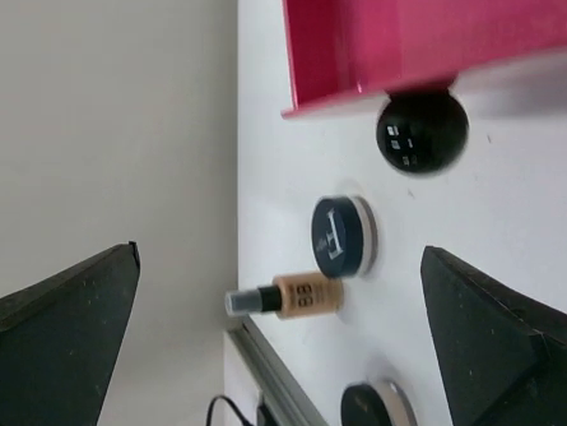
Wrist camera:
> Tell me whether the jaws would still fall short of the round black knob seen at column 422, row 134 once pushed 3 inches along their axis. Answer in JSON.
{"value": false}
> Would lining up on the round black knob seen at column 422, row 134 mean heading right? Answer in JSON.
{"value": true}
